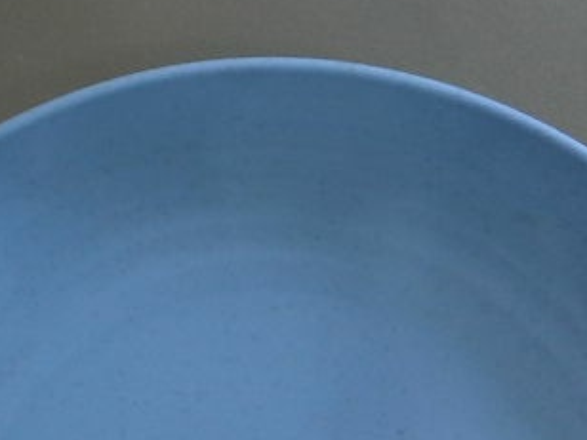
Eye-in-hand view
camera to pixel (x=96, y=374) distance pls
0.196 m
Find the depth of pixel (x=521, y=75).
0.210 m
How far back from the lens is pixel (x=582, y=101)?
0.210 m
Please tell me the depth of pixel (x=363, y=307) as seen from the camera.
0.202 m
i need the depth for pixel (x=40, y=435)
0.194 m
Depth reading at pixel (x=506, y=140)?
0.194 m
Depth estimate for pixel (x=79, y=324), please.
0.196 m
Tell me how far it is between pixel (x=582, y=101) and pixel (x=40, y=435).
0.144 m
